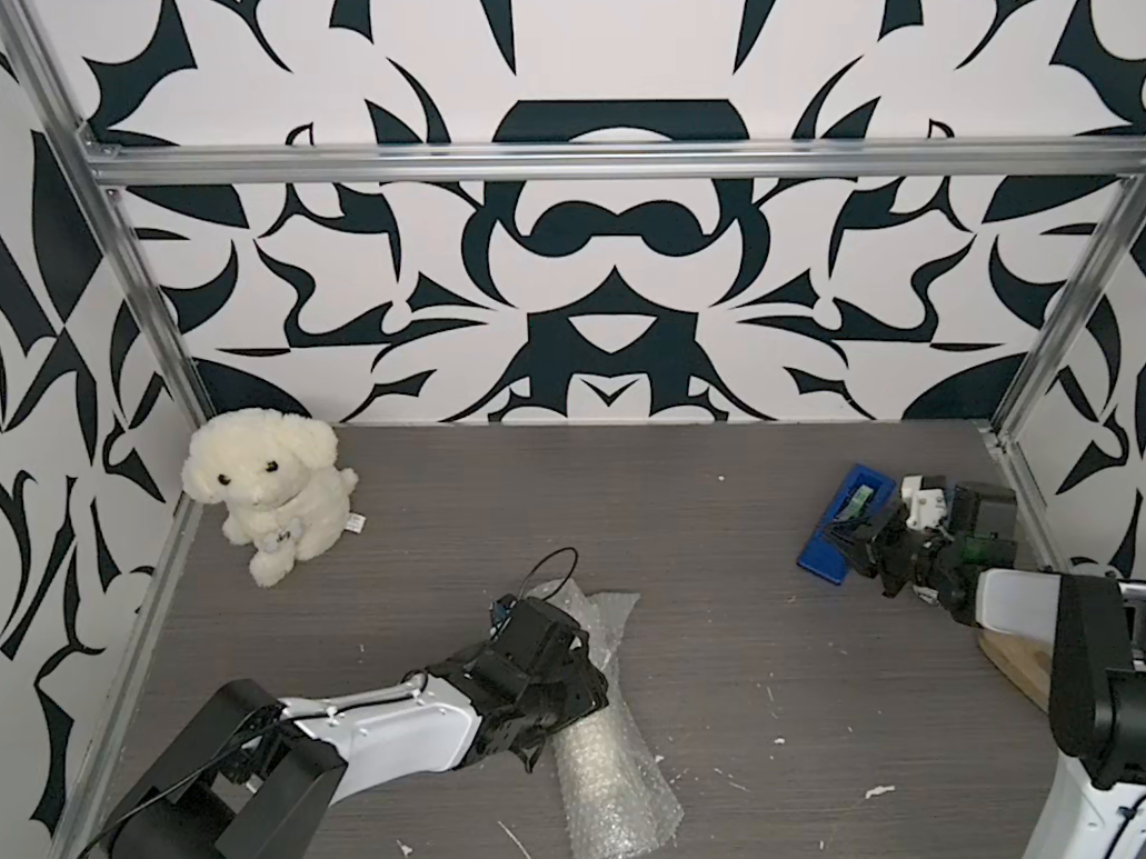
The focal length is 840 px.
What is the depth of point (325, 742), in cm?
50.5
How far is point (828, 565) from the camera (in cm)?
105.2
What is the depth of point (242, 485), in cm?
93.4
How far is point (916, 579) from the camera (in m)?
0.901
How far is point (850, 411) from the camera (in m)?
1.264
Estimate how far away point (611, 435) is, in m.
1.253
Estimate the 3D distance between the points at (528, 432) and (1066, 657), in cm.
82.1
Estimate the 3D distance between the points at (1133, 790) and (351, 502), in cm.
88.7
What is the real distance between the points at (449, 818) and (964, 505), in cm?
61.7
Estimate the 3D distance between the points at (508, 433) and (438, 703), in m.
0.682
